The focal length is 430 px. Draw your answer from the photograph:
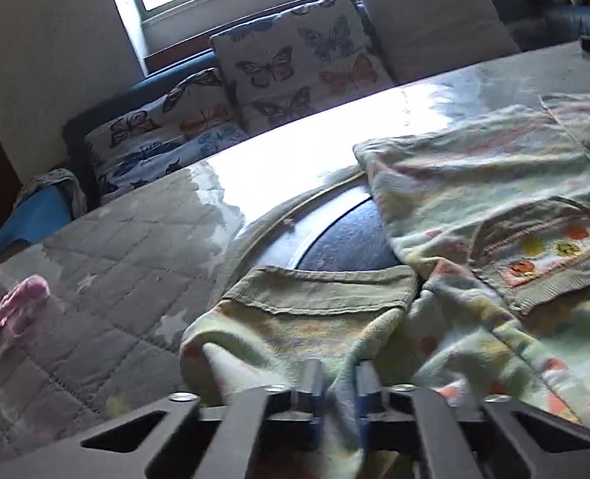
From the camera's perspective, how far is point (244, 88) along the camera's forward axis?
1.581 m

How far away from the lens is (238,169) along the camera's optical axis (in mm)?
420

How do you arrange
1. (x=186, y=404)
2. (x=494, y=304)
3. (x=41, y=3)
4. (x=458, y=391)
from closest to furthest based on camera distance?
(x=186, y=404)
(x=458, y=391)
(x=494, y=304)
(x=41, y=3)

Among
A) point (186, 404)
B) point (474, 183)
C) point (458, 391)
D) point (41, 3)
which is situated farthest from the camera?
point (41, 3)

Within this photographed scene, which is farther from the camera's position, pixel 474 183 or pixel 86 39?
pixel 86 39

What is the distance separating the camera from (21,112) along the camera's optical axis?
1.606m

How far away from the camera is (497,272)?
0.187 metres

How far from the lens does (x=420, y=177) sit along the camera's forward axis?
0.280m

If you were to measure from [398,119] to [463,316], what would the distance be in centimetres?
27.9

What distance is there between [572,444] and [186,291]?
0.236 m

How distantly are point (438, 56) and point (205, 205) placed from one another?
1.550 metres

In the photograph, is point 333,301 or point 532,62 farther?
point 532,62

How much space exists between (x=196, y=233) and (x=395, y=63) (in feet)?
5.069

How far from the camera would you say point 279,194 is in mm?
337

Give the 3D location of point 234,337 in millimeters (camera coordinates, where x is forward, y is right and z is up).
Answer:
(184, -27, -43)

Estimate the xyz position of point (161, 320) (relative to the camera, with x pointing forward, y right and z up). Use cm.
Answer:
(24.9, -8.1, -4.8)

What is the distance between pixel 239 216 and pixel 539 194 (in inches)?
8.39

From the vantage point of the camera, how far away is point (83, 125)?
5.254 feet

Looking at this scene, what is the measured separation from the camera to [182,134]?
1557mm

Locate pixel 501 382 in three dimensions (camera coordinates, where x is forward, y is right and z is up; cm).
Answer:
(13.4, 7.3, -5.1)

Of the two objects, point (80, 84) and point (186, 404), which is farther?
point (80, 84)

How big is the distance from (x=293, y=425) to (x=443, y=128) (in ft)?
1.043

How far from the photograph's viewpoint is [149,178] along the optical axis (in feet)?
4.621
